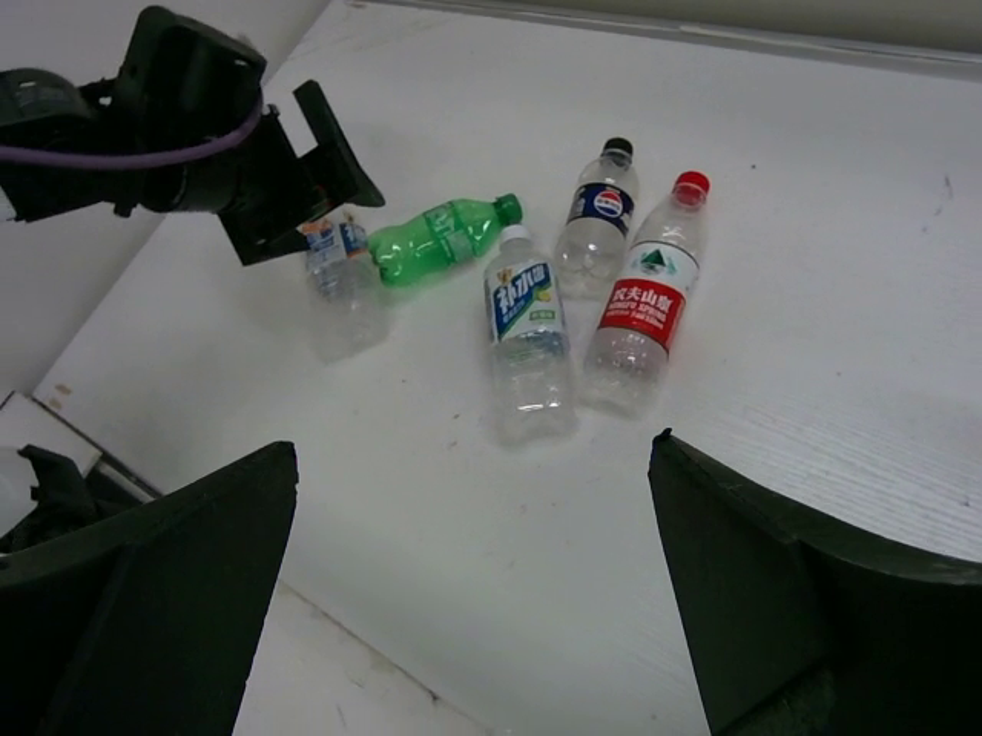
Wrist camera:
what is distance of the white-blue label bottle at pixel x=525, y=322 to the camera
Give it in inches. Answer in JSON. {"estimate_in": 20.0}
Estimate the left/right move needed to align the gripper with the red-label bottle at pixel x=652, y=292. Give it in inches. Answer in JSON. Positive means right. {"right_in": 5.3}
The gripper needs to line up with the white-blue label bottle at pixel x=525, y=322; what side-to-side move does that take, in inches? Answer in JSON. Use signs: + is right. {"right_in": 1.3}
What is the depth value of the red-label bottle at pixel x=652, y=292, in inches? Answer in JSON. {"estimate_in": 19.3}
